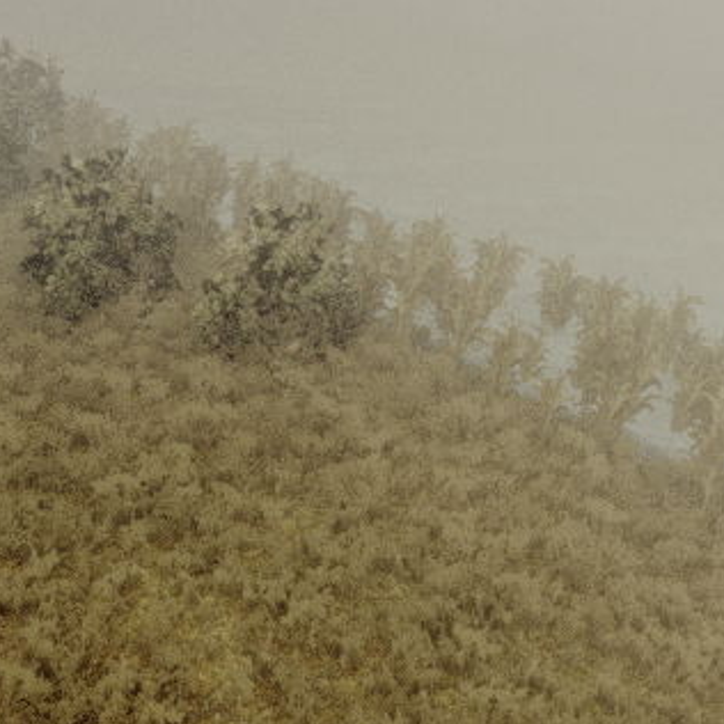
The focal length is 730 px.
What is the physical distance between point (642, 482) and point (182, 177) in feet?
41.3

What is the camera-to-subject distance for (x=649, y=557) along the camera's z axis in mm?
10298

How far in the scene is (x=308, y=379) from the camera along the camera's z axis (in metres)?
13.3

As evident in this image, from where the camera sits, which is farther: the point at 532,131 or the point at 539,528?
the point at 532,131

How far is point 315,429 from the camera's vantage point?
11.9 meters

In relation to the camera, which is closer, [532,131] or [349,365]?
[349,365]

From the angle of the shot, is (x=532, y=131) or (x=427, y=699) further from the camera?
(x=532, y=131)

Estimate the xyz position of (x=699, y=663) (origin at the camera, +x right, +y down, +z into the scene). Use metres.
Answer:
(3.60, 3.14, 8.30)

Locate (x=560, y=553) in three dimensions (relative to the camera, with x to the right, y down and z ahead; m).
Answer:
(2.57, 2.42, 9.93)

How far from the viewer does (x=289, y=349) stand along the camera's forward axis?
13044 mm

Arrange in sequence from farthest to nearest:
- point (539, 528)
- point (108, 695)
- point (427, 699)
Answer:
point (539, 528), point (427, 699), point (108, 695)

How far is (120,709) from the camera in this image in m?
7.58

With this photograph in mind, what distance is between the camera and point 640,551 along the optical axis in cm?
1051

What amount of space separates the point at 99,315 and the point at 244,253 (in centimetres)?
353

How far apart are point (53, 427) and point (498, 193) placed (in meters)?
20.0

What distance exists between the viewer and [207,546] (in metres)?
9.13

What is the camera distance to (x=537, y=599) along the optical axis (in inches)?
351

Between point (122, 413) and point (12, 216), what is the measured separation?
8289mm

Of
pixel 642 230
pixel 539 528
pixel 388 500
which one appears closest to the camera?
pixel 539 528

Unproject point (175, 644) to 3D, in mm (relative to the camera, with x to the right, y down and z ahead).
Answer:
(-1792, 2652, 7401)
